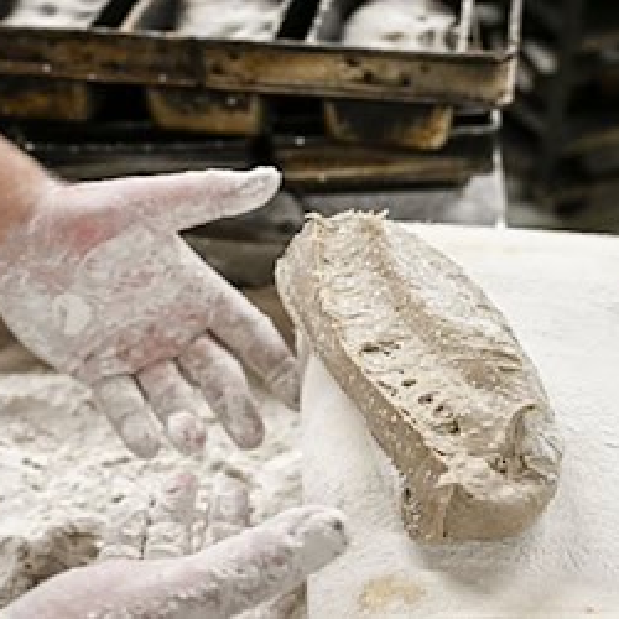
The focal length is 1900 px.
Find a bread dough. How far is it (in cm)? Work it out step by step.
Position in the image: (427, 375)
Edge pixels: (320, 219), (528, 526)
Size in pixels = sqrt((528 - 320)^2 + (526 - 219)^2) = 371 px
True size: about 22.0 cm
Distance from the camera = focal length * true size / size in pixels = 1900 * 22.0 / 371 = 112.7 cm
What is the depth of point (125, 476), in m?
1.30
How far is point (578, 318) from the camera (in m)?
1.23
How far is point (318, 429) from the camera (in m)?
1.18
